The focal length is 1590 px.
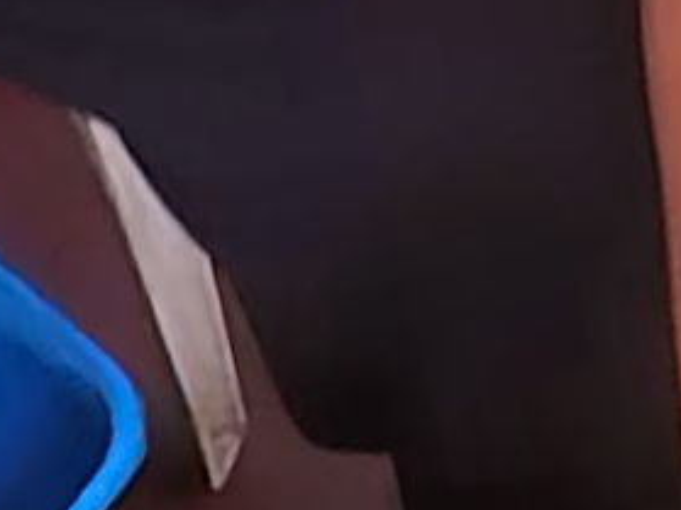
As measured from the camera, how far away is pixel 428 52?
1.495 ft

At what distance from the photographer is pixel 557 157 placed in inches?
18.22

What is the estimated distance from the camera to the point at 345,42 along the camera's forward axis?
0.459m

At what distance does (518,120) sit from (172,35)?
107 millimetres

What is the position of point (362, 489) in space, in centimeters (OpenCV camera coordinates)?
(1.2, 13.1, 88.5)

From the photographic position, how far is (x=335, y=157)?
0.487 metres

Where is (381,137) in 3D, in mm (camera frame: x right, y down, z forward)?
(12, -35, 472)

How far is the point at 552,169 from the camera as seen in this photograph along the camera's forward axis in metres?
0.465

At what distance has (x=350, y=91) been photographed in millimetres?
466

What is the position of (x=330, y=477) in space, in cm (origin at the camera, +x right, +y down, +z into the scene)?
(-0.6, 12.5, 89.1)

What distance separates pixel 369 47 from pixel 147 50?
73mm

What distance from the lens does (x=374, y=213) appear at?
1.623ft

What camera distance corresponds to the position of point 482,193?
0.477 meters

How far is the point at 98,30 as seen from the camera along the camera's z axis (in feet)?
1.594
